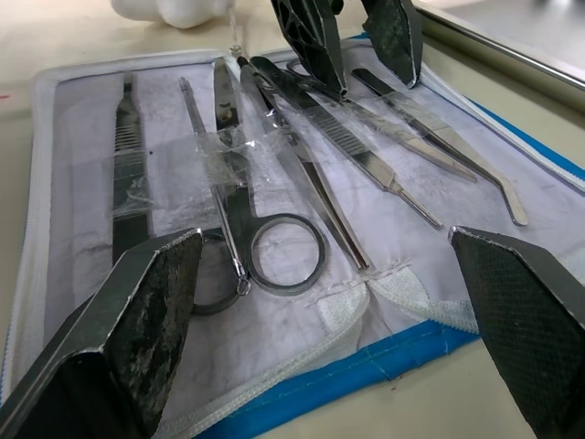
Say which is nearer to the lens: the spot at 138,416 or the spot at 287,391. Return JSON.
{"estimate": "spot at 138,416"}
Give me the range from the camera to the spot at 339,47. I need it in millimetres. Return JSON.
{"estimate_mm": 154}
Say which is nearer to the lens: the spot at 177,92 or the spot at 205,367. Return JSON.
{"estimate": "spot at 205,367"}
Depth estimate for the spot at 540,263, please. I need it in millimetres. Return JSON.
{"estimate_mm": 70}
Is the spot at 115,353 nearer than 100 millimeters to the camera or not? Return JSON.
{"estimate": true}
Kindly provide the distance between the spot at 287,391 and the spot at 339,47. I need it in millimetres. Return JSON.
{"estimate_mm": 136}
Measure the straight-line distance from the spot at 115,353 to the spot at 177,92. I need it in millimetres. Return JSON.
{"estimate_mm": 140}
